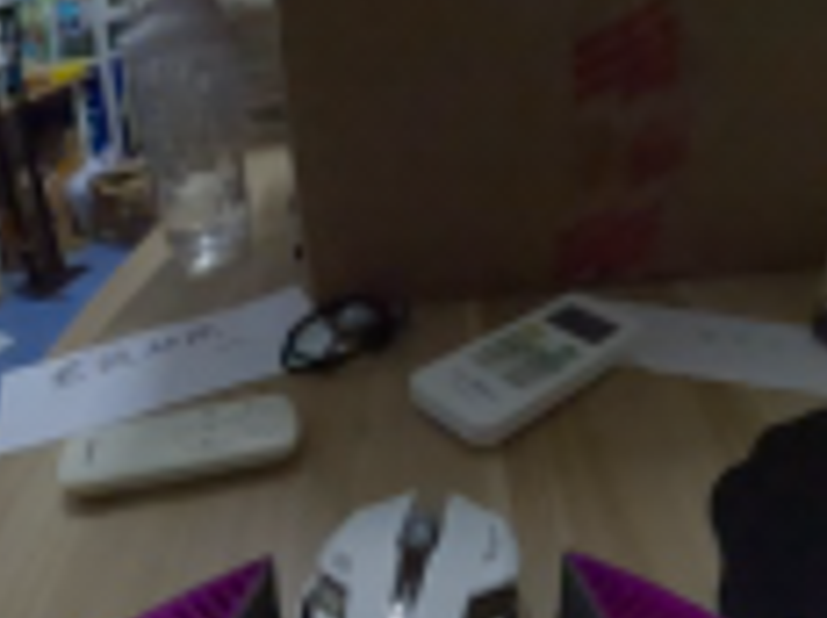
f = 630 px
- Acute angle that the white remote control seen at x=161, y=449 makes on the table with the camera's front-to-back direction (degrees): 75
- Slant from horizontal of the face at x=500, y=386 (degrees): 2
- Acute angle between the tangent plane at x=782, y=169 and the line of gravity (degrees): 1
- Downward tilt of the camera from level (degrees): 29
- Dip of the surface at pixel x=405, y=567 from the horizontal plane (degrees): 8
